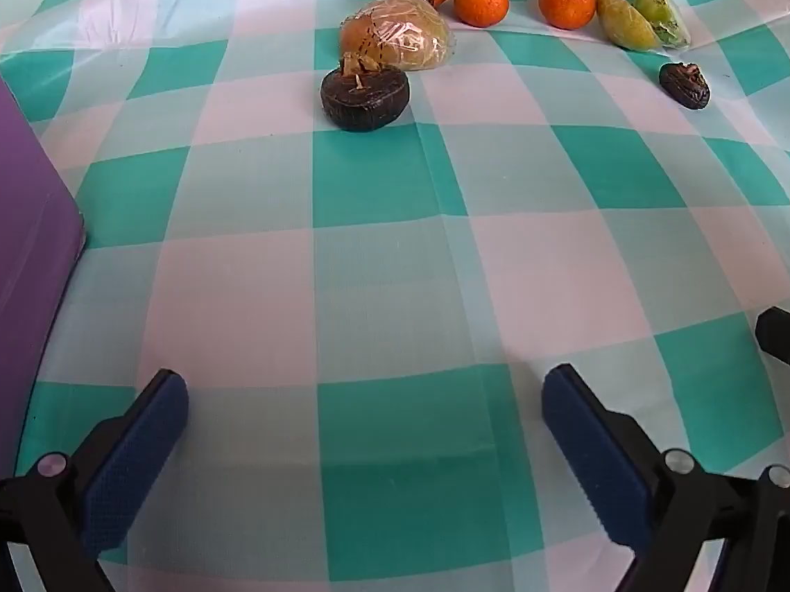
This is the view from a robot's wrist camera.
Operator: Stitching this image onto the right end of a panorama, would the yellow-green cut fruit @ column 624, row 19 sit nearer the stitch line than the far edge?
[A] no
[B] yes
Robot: [A]
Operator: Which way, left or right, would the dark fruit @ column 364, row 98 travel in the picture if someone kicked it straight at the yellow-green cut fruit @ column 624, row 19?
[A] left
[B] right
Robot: [B]
